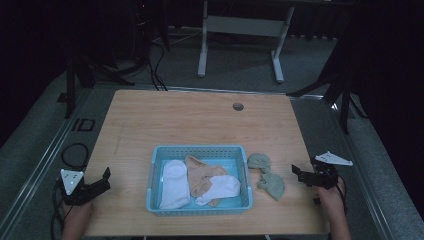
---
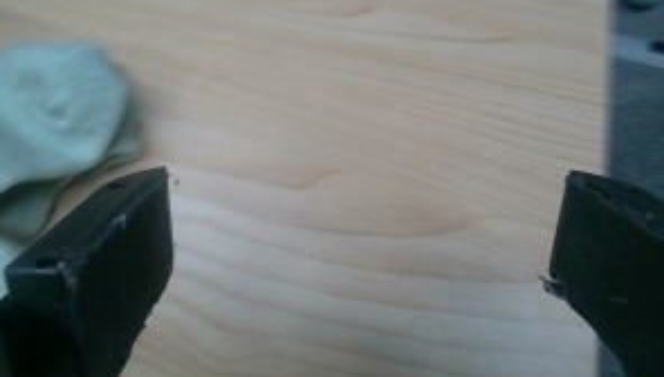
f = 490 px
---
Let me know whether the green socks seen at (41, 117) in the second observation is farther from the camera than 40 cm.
no
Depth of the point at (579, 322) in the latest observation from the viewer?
About 15.0 cm from the camera.
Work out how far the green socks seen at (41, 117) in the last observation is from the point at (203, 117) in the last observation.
It comes to 5.7 cm.
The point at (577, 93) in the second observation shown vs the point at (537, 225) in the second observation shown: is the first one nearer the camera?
no
